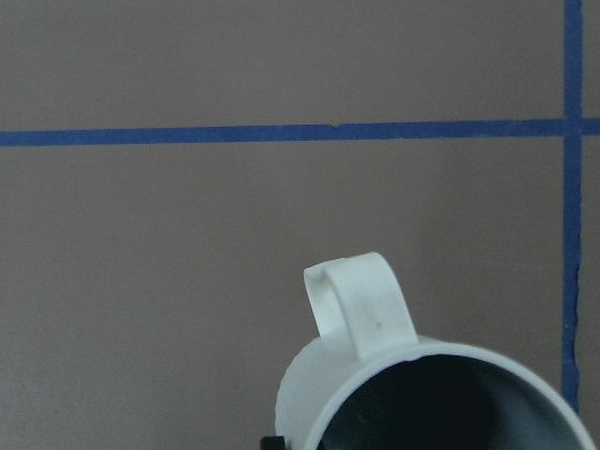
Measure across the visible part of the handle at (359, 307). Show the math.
Physical size ≈ 3.1 cm
Edge pixels: (345, 259), (372, 350)
Apparent size = √((372 - 345)² + (350 - 259)²) = 95 px
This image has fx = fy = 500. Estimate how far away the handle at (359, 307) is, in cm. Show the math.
Distance = focal length × physical size / apparent size = 500 × 3.1 / 95 = 16.3 cm
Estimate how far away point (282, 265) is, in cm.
30.8
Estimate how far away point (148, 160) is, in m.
0.316
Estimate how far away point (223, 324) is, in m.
0.315
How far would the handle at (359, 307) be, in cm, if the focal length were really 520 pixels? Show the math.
Distance = focal length × physical size / apparent size = 520 × 3.1 / 95 = 17.0 cm
